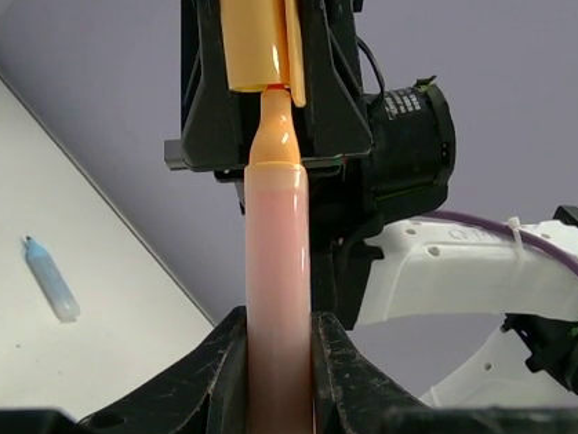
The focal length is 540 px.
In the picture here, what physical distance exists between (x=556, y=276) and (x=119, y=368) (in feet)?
1.400

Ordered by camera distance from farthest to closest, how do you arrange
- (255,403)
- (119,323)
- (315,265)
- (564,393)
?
(119,323), (564,393), (315,265), (255,403)

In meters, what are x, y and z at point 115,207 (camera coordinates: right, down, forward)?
(-0.247, -0.012, 0.779)

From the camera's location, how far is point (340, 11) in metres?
0.221

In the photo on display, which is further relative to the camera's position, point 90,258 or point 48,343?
point 90,258

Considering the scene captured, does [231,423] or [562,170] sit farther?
[562,170]

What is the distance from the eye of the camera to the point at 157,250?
83.9 centimetres

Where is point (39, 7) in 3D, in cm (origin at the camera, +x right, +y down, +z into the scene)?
(-36.9, -30.9, 83.1)

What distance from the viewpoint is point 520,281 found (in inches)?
14.24

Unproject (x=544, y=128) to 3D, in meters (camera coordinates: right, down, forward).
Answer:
(0.329, -0.113, 0.693)

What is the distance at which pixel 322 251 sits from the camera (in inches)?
11.80

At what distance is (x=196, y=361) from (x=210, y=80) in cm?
8.7

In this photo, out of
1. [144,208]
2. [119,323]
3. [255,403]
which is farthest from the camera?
[144,208]

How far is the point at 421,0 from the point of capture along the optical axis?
709 millimetres

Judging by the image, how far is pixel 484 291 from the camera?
0.361 meters

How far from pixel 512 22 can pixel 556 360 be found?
0.464m

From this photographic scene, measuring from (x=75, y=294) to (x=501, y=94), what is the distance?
1.877ft

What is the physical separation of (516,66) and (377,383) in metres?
0.698

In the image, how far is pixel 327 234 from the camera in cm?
31.0

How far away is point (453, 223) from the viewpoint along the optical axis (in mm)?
370

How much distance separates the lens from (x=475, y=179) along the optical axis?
28.31 inches

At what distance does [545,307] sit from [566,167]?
0.384 m

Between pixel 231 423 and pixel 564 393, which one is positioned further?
pixel 564 393
